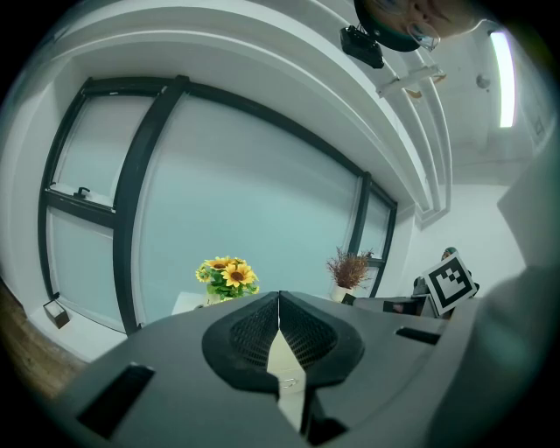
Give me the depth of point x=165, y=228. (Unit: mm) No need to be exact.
587

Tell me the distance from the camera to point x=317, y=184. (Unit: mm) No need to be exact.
968

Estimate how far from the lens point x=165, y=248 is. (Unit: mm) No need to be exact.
593

